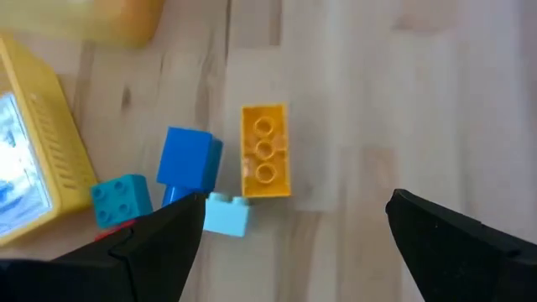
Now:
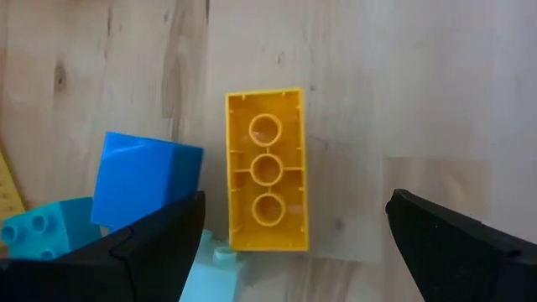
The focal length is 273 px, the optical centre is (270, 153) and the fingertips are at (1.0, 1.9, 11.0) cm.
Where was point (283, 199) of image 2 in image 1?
[274, 167]
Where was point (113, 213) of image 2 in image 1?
[172, 176]
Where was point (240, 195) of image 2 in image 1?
[248, 165]
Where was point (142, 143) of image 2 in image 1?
[192, 133]
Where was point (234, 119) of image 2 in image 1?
[245, 121]
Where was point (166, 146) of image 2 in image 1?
[206, 135]
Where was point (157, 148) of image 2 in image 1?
[201, 136]
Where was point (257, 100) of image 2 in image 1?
[259, 110]
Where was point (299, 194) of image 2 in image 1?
[284, 163]
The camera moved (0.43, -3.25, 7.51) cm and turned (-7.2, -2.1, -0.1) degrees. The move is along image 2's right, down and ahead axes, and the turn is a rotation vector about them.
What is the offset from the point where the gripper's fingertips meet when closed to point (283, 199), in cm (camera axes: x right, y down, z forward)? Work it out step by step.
In image 1: (274, 167)
Lens distortion: small
Corrected for the turn = (274, 167) rotated by (7.2, 2.1, 0.1) degrees = (284, 133)
Shift in y = 133 − 199 = -66 px
Pixels from centre = 133 − 153 = -20 px
Depth = (focal length × move down − pixels from centre × move ahead) ÷ shift = (273 × (-3.25) − (-20) × 7.51) ÷ (-66) = (-887.25 − (-150.2)) ÷ (-66) = -737.05 ÷ (-66) = 11.2 cm
Right of the camera = (x − centre x) × depth ÷ focal length = (283 − 270) × 11.2 ÷ 273 = 0.5 cm
Down from the camera = (y − centre y) × depth ÷ focal length = (199 − 153) × 11.2 ÷ 273 = 1.9 cm
From the fingertips = (right, down, depth) − fingertips = (0.5, 1.9, 11.2) − (1.0, 1.9, 11.0) = (-0.5, 0.0, 0.2) cm
If I closed now, would that point be between the fingertips? yes
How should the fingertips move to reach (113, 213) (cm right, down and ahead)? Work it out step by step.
In image 1: (172, 176)
Lens distortion: small
Corrected for the turn = (172, 176) rotated by (7.2, 2.1, 0.1) degrees = (183, 141)
Shift in y = 141 − 213 = -72 px
Pixels from centre = 141 − 153 = -12 px
Depth = (focal length × move down − pixels from centre × move ahead) ÷ shift = (273 × (-3.25) − (-12) × 7.51) ÷ (-72) = (-887.25 − (-90.12)) ÷ (-72) = -797.13 ÷ (-72) = 11.1 cm
Right of the camera = (x − centre x) × depth ÷ focal length = (113 − 270) × 11.1 ÷ 273 = -6.4 cm
Down from the camera = (y − centre y) × depth ÷ focal length = (213 − 153) × 11.1 ÷ 273 = 2.4 cm
From the fingertips = (right, down, depth) − fingertips = (-6.4, 2.4, 11.1) − (1.0, 1.9, 11.0) = (-7.4, 0.5, 0.1) cm
If I closed now, would that point be between the fingertips? no
